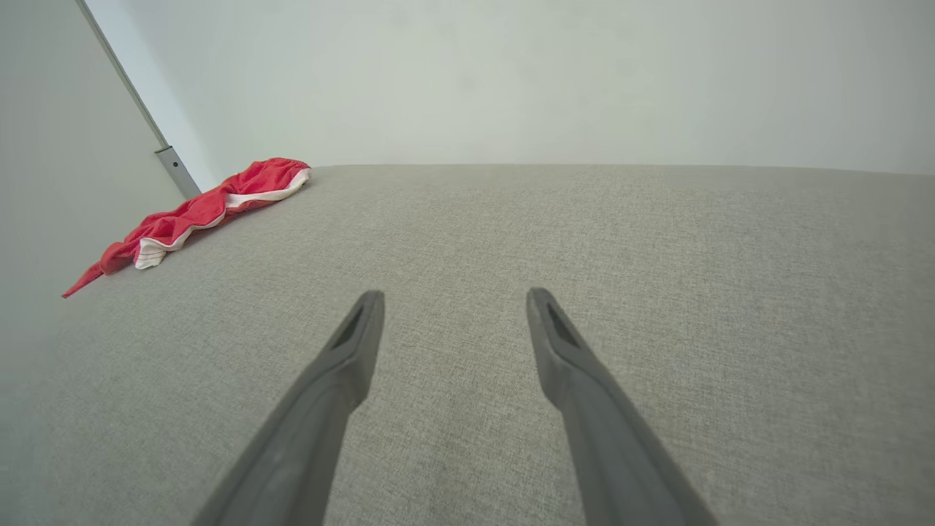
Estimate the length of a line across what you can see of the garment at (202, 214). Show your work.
Real size ~ 30.1 cm
Edge pixels: (80, 278), (302, 162)
Size in pixels = sqrt((302 - 80)**2 + (278 - 162)**2) = 250 px
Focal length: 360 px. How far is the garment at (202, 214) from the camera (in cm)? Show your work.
Depth = focal length * real size / size in pixels = 360 * 30.1 / 250 = 43.3 cm
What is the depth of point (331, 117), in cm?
71.0
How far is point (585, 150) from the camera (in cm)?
53.4
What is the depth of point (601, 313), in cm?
19.4
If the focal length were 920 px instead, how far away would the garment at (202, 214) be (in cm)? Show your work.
Depth = focal length * real size / size in pixels = 920 * 30.1 / 250 = 110.8 cm
